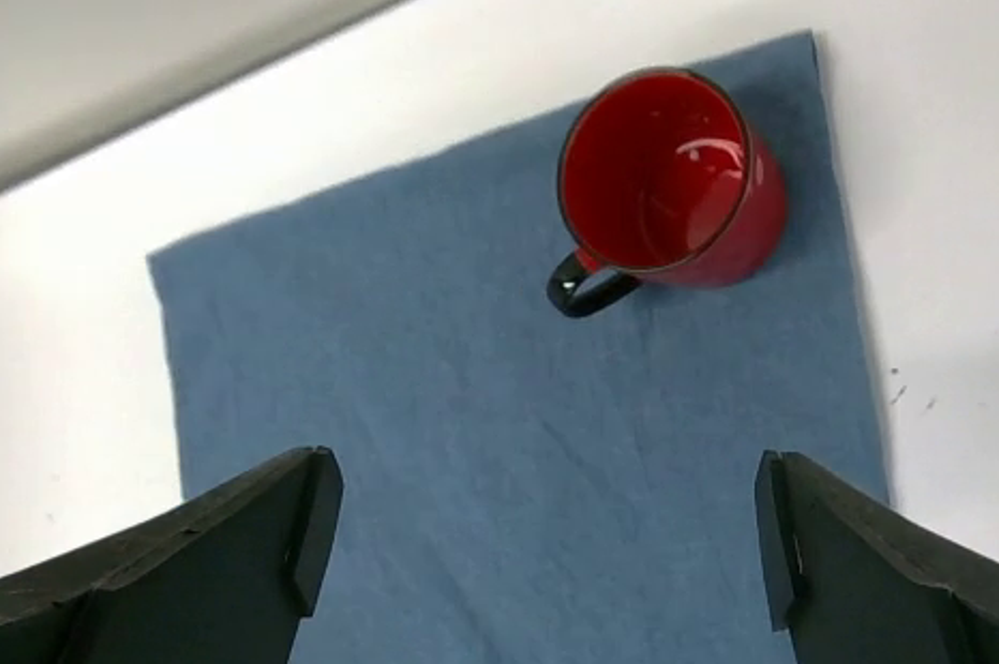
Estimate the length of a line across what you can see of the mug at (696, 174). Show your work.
Actual size: about 9.5 cm
Endpoints: (561, 204), (772, 158)
Size in the image = sqrt((772 - 561)^2 + (204 - 158)^2) = 216 px
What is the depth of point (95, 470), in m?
0.644
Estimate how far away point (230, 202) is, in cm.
59.0
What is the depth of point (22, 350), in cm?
69.4
